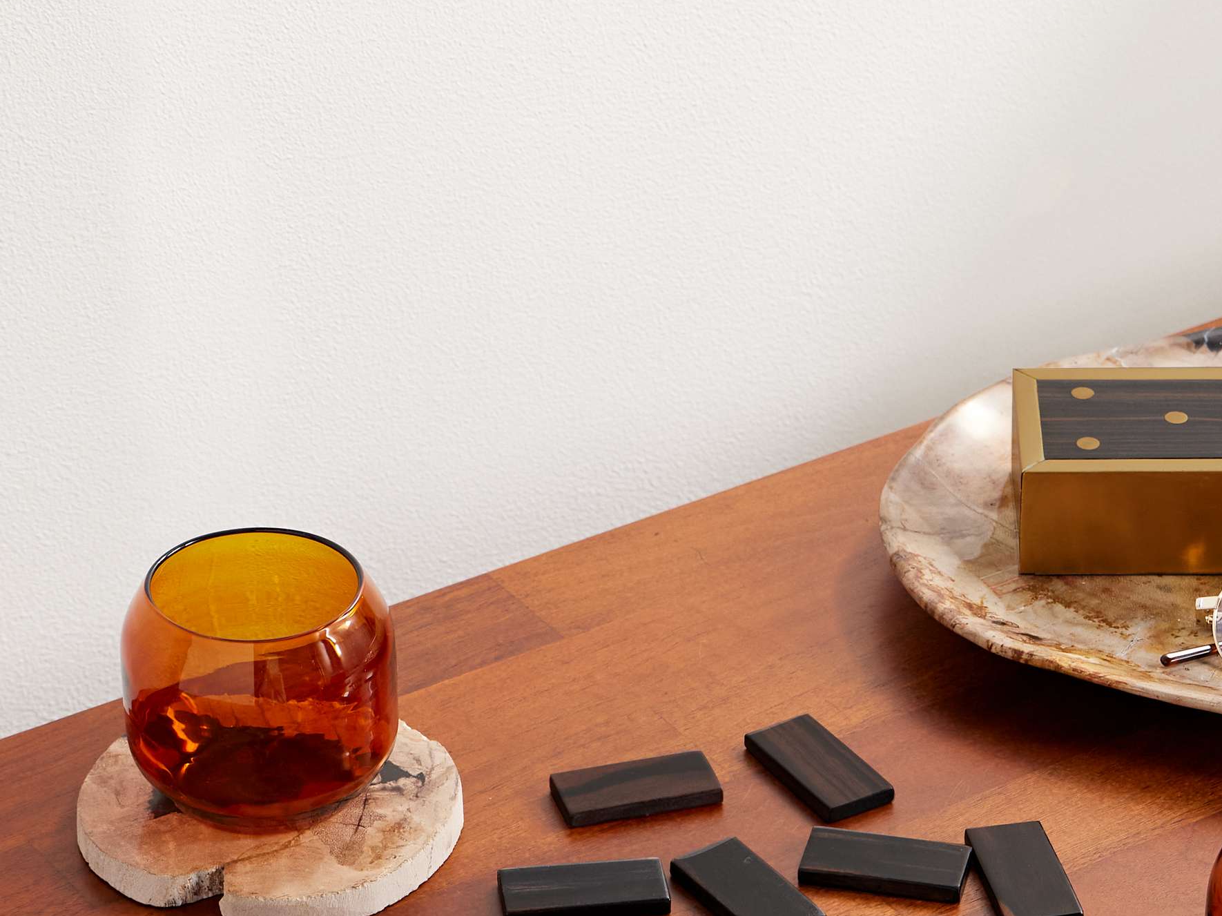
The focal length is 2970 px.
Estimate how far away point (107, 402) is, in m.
1.03
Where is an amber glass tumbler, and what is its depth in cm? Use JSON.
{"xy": [258, 679], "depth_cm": 85.7}
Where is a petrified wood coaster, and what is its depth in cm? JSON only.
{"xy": [277, 861], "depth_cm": 89.1}
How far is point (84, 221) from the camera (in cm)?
99.2
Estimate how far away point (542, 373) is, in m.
1.15
